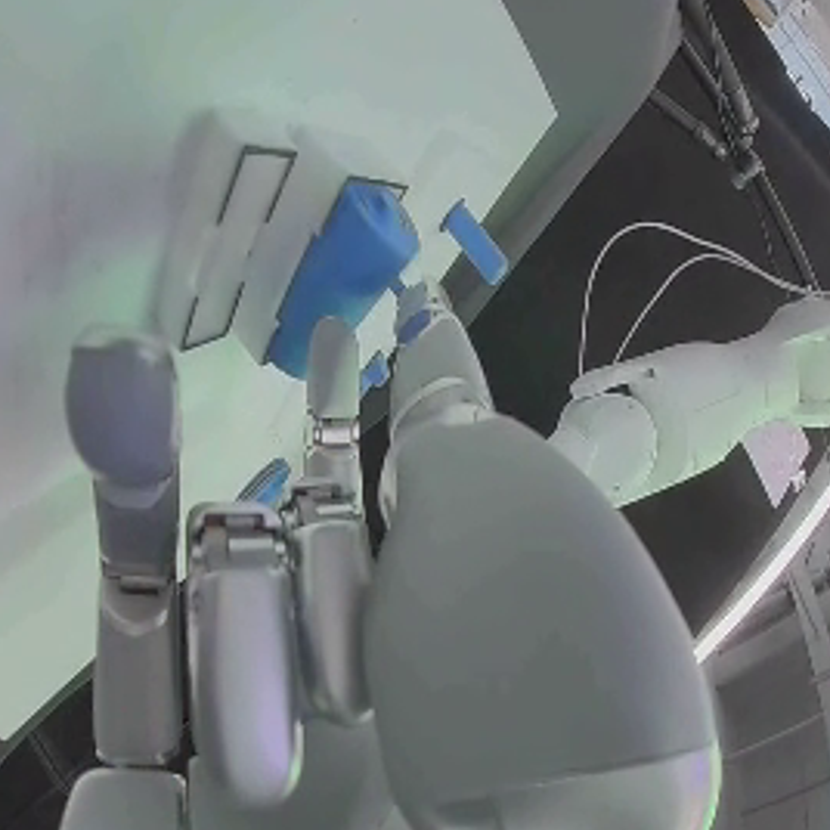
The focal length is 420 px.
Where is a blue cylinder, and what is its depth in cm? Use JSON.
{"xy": [370, 240], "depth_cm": 11.3}
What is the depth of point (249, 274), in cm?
11.1
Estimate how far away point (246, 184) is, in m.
0.085
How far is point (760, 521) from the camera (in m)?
0.946
